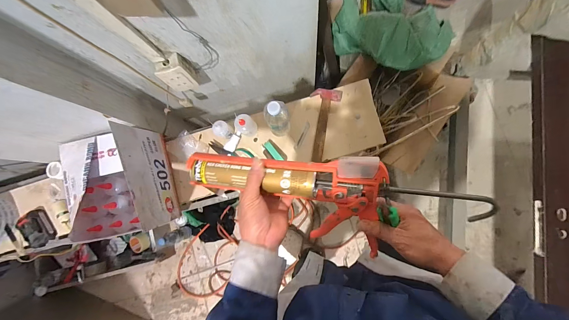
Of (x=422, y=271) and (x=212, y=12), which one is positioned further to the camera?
(x=212, y=12)

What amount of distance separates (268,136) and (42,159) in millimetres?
725

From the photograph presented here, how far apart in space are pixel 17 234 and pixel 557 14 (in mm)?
1650

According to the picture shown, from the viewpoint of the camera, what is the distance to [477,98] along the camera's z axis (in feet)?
3.978

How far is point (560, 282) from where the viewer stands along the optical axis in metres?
0.718

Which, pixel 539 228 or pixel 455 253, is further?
pixel 539 228

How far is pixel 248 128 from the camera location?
760 mm

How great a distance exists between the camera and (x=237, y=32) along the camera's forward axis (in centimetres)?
63.1

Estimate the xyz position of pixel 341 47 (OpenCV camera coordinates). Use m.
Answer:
(0.219, -0.432, 0.987)

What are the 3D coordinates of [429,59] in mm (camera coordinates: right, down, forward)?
(548, -380, 975)

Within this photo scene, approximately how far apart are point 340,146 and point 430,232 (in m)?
0.452

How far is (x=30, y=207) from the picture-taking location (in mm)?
885

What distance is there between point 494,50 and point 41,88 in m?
1.218

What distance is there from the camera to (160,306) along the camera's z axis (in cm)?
129.0

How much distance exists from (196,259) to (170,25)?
1119 mm

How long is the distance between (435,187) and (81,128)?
1.475 meters

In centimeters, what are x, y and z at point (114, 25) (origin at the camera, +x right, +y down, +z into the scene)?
(-32.8, -26.0, 49.8)

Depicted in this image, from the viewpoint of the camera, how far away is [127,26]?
0.513 meters

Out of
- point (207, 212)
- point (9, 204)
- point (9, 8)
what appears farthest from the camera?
point (207, 212)

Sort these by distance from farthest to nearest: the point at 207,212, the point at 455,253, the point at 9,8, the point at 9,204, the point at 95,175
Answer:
the point at 207,212
the point at 9,204
the point at 95,175
the point at 9,8
the point at 455,253

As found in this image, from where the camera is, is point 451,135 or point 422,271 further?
point 451,135

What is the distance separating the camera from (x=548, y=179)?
0.764m

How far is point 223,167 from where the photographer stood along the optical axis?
42.3cm
